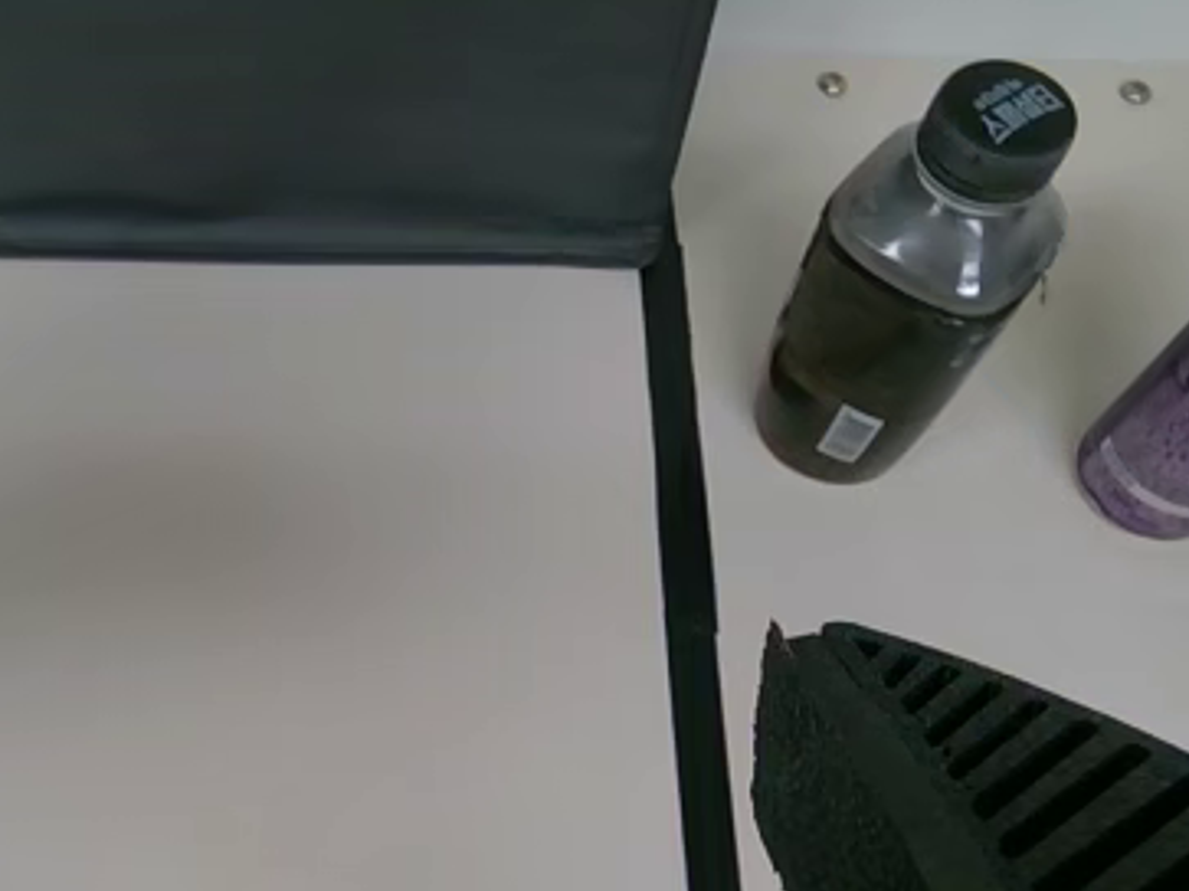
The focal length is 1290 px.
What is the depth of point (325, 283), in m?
0.537
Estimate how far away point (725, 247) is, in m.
0.551
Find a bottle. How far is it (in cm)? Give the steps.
Position in the image: (941, 230)
Endpoints: (829, 205), (997, 331)
Size in pixels = √((997 − 829)² + (331 − 205)²) = 210 px
Actual size ≈ 6.6 cm
Distance from the camera = focal length × actual size ÷ size in pixels = 1290 × 6.6 ÷ 210 = 40.5 cm
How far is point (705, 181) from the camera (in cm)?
56.6
